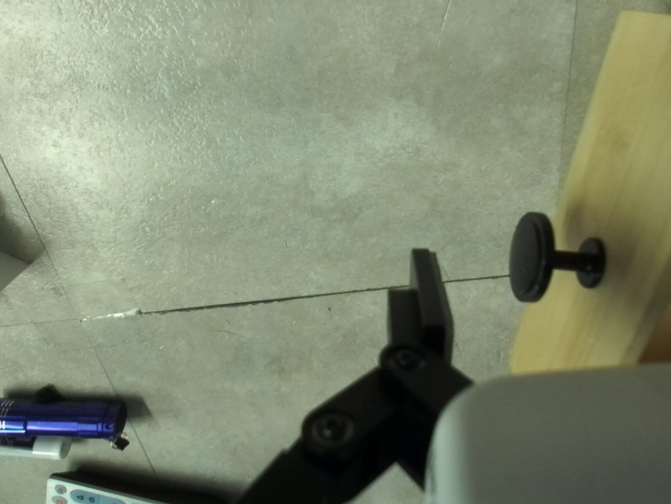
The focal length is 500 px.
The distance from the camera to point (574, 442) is 0.067 meters.
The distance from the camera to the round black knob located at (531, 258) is 0.162 meters.
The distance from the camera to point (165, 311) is 0.331 meters.
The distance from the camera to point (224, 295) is 0.323 meters.
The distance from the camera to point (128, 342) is 0.344 meters.
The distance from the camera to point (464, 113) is 0.260 meters.
